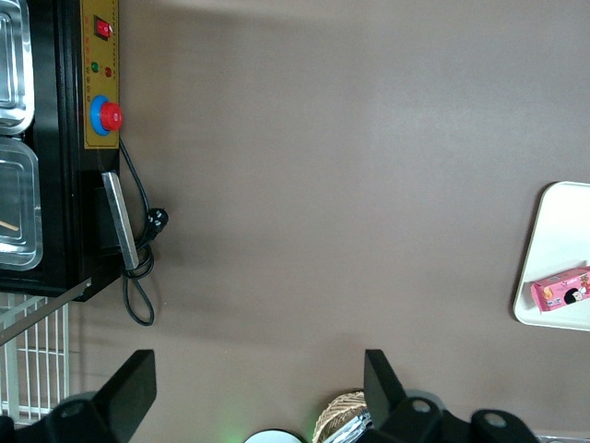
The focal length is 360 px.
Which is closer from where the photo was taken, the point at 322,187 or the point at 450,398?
the point at 322,187

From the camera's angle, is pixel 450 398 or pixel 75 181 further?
pixel 450 398

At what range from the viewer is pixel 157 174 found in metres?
0.612

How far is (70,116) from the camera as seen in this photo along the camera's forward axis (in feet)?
1.513

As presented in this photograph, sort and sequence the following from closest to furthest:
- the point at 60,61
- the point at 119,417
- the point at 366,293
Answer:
the point at 119,417, the point at 60,61, the point at 366,293

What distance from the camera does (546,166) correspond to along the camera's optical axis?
23.13 inches

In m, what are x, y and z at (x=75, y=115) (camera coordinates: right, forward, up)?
(-0.292, 0.466, 0.145)

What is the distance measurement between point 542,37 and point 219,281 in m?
0.657

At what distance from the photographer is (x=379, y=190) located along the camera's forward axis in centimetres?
60.3

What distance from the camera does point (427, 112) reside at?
0.575 meters

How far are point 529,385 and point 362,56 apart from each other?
2.189 feet

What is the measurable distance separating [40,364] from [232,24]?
0.723m

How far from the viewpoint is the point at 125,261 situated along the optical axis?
0.548m

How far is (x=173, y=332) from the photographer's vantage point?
0.673m

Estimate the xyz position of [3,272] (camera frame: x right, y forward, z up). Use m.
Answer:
(-0.365, 0.441, -0.057)

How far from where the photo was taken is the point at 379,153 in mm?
591

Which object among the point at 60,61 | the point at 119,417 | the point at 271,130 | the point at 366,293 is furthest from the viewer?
the point at 366,293

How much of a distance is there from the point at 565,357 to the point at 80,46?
0.931m

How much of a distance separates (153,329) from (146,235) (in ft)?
0.637

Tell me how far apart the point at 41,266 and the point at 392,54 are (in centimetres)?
59.6

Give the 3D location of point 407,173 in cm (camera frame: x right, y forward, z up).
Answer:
(18.4, 59.6, 8.9)

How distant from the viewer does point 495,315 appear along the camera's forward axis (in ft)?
2.116

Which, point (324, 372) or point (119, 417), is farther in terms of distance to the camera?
point (324, 372)
